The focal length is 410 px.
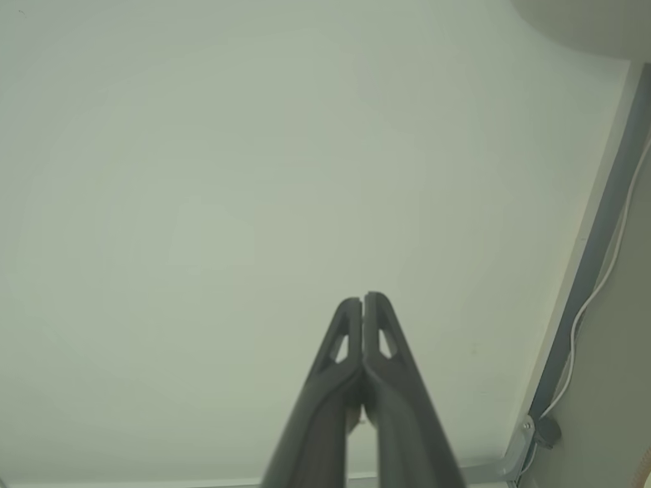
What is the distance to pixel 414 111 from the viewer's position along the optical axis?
610 millimetres

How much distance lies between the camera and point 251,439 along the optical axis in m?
0.914

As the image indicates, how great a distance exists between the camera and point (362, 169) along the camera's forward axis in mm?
647

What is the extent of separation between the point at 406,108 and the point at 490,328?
1.540 feet

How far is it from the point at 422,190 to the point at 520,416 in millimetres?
630

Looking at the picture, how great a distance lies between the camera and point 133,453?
0.918 metres

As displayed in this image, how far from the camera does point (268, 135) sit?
2.036 ft

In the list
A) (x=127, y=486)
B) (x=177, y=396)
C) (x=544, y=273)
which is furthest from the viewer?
(x=127, y=486)

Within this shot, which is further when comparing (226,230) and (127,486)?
(127,486)

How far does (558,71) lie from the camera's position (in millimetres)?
589

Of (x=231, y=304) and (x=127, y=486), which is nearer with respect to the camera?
(x=231, y=304)

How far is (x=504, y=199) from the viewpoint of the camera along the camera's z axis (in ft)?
2.216

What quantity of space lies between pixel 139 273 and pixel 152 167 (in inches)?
7.56

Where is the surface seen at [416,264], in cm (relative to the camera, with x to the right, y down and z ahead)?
(16.3, 3.7, 72.8)

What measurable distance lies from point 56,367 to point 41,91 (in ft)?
1.674

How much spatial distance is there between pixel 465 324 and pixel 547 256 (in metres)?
0.203

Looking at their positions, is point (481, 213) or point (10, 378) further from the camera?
point (10, 378)

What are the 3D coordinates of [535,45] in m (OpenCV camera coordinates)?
(0.298, -0.283, 0.571)

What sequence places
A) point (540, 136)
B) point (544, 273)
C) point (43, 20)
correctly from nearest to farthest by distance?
1. point (43, 20)
2. point (540, 136)
3. point (544, 273)

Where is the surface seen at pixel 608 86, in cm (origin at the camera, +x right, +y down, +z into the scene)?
(43.0, -24.2, 59.7)

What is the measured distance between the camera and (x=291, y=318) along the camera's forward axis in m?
0.772

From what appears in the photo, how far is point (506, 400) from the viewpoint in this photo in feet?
2.945

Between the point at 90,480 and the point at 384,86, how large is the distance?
42.16 inches
